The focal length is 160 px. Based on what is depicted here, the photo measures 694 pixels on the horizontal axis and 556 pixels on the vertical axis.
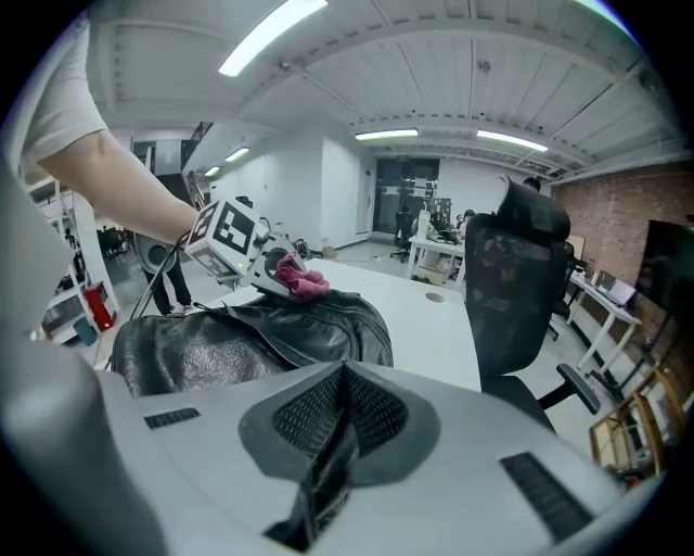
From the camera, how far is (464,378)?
0.21 meters

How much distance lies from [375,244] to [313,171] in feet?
8.38

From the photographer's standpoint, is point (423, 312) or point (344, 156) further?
point (344, 156)

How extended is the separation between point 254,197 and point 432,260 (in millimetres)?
4432

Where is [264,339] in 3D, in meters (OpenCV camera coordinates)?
(-0.084, 0.059, 0.153)

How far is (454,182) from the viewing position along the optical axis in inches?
133.39

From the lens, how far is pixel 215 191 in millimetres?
4487

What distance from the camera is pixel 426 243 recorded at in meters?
1.37

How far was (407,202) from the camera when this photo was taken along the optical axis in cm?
427.1

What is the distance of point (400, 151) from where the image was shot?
343.4 cm

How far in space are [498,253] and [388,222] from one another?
4.81 m

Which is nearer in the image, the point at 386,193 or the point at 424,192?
the point at 424,192

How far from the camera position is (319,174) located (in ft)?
9.00

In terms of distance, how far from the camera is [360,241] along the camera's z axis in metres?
4.74

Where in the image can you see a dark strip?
(322, 482)

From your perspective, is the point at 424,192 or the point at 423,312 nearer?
the point at 423,312

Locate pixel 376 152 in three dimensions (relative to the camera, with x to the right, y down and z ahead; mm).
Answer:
(828, -3459, 3688)

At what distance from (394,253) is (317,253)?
1699 mm
